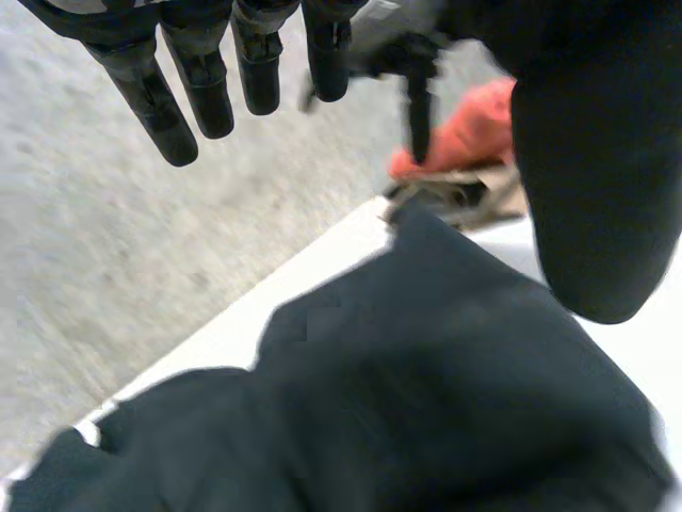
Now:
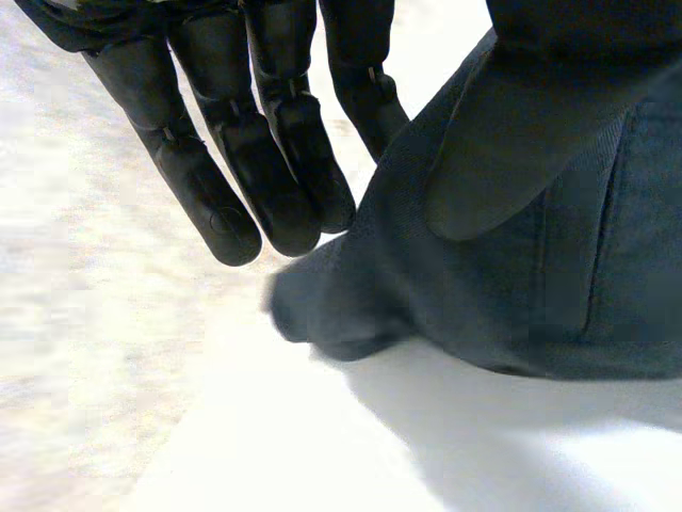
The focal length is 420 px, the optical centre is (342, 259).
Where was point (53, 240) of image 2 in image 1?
out of view
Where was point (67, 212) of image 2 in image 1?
out of view
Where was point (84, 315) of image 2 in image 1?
out of view
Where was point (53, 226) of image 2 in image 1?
out of view
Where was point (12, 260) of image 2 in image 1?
out of view
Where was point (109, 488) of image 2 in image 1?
out of view
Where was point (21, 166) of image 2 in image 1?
out of view
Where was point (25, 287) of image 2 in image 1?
out of view
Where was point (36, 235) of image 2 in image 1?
out of view
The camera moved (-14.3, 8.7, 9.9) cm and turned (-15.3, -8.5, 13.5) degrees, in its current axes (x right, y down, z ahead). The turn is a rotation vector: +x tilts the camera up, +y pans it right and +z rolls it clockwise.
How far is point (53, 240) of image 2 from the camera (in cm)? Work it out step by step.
Match in image 1: out of view, so can't triangulate
Depth ≈ 44.3 cm
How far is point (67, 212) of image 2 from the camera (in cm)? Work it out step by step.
Match in image 1: out of view, so can't triangulate
Depth ≈ 44.9 cm
